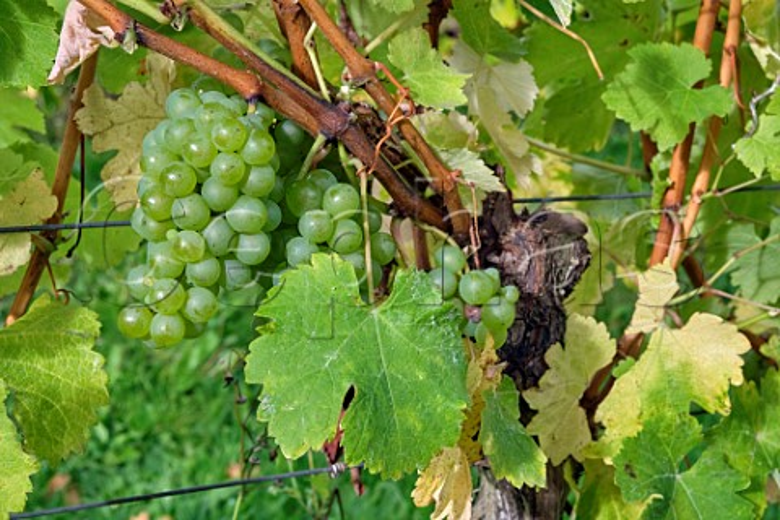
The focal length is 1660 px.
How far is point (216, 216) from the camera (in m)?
0.731
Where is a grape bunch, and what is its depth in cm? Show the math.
Position in the image: (233, 215)
Edges: (119, 316), (327, 169)
Apparent size = sqrt((327 - 119)^2 + (316 - 169)^2) = 255 px
True size: about 11.2 cm
Depth = focal length * true size / apparent size = 1660 * 11.2 / 255 = 72.9 cm
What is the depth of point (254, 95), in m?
0.730
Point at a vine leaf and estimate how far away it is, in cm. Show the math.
Position in the image: (363, 361)
Edges: (257, 314), (462, 420)
Apparent size = sqrt((462 - 257)^2 + (420 - 314)^2) = 231 px
True size: about 10.0 cm
Depth = focal length * true size / apparent size = 1660 * 10.0 / 231 = 71.9 cm
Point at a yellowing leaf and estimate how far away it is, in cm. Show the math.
Position in the image: (125, 125)
Edges: (106, 189), (150, 54)
Apparent size = sqrt((150 - 106)^2 + (189 - 54)^2) = 142 px
True size: about 6.8 cm
Depth = focal length * true size / apparent size = 1660 * 6.8 / 142 = 79.5 cm
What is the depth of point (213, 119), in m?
0.716
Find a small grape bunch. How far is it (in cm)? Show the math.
Position in the image: (475, 294)
Edges: (437, 249), (506, 340)
Apparent size = sqrt((506 - 437)^2 + (340 - 249)^2) = 114 px
True size: about 5.2 cm
Depth = focal length * true size / apparent size = 1660 * 5.2 / 114 = 75.7 cm
